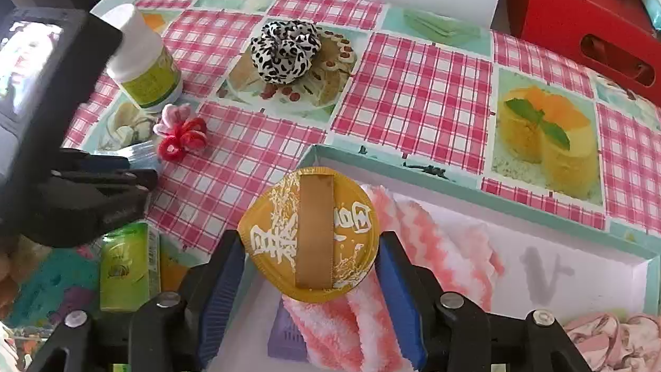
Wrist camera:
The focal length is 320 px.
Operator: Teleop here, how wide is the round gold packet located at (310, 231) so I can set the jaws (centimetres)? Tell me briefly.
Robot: Around 4.8 centimetres, I'd say.
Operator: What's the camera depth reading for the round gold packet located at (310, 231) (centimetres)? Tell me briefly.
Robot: Around 11.2 centimetres.
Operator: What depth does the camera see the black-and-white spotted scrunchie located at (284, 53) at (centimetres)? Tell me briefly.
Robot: About 25.1 centimetres from the camera.
